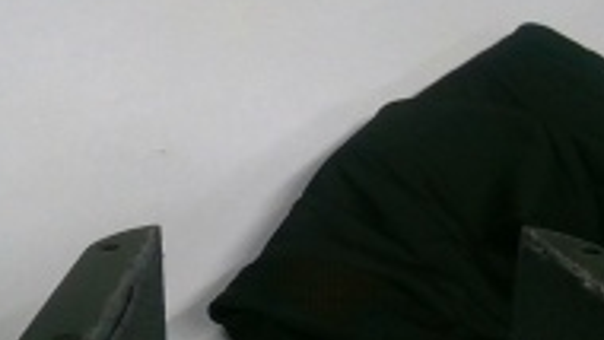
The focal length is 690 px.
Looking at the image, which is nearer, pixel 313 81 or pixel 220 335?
pixel 220 335

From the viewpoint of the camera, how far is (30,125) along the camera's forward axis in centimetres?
17.8

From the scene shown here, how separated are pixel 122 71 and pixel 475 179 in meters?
0.109

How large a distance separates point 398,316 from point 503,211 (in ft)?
0.204

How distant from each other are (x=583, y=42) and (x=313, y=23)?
0.131 meters

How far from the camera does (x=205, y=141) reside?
0.642 feet

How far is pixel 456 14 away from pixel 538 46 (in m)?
0.036

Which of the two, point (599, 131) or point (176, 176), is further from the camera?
point (599, 131)

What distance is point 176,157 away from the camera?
0.188 metres

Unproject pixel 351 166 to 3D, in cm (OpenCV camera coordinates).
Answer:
(1.3, -0.1, 19.3)

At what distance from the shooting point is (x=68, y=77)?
7.66 inches

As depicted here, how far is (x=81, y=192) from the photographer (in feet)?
0.556

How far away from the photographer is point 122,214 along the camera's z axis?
0.554 feet

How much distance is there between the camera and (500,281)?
0.185 metres

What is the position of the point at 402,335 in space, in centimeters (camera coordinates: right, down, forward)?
(2.3, 3.8, 15.5)

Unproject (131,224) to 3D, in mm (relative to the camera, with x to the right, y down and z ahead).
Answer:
(-42, 13, 168)

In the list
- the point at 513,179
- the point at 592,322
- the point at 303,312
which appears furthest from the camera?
the point at 513,179

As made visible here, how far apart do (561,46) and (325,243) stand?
0.509 ft

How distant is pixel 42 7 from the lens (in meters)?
0.210

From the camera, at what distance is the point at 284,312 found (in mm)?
146

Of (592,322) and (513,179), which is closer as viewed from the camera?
(592,322)

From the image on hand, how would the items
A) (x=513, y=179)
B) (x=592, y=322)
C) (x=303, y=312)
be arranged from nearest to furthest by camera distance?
(x=592, y=322)
(x=303, y=312)
(x=513, y=179)

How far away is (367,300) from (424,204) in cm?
4.2
